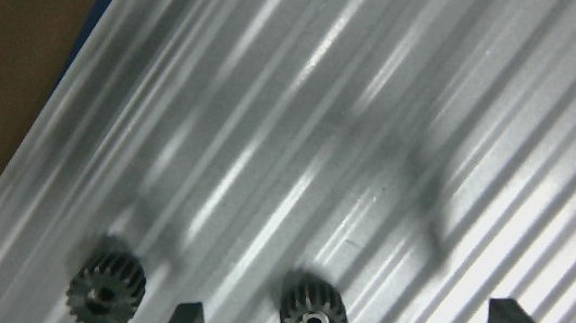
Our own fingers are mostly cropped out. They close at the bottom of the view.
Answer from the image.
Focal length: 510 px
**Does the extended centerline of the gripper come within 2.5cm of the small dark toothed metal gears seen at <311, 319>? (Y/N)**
Y.

